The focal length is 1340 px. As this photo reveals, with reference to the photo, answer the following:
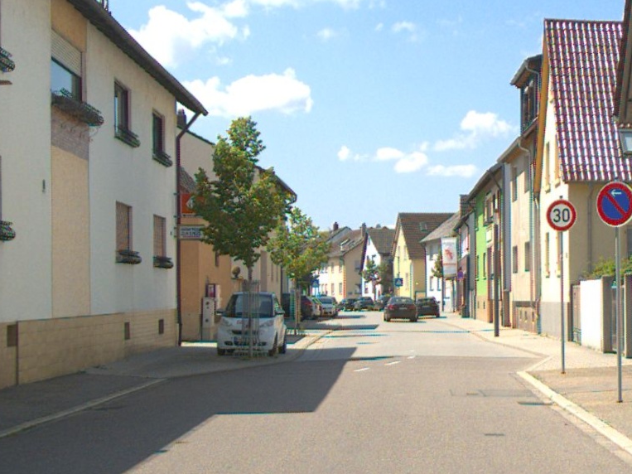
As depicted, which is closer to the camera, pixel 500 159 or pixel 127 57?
pixel 127 57

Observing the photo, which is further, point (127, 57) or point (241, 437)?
point (127, 57)

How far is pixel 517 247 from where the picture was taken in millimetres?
57134

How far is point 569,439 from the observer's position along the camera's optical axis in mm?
14335

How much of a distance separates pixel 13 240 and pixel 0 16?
3.52m

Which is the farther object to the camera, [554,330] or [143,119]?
[554,330]

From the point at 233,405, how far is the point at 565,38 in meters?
28.6

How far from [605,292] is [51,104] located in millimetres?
14459

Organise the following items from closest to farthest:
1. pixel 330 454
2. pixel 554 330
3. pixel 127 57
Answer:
pixel 330 454, pixel 127 57, pixel 554 330

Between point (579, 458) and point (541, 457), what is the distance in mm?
367

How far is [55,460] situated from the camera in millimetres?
13312

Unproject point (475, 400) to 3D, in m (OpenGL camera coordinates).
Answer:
(2.38, -2.33, -19.82)

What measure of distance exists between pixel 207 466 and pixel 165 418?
5.52 m

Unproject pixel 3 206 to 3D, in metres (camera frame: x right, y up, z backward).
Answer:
(-5.07, 0.46, -22.76)

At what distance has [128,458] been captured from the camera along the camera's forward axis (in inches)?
521

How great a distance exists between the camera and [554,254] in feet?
148

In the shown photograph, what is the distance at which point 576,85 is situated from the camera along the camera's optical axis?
4362 centimetres

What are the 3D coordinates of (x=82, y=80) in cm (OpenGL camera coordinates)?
(-486, 312, -2912)

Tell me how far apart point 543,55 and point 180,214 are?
14169mm

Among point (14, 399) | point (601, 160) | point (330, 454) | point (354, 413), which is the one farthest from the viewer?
point (601, 160)

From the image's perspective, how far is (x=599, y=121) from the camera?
42654 millimetres

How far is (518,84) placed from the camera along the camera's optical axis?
55.4 meters

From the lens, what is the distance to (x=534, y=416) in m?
17.1
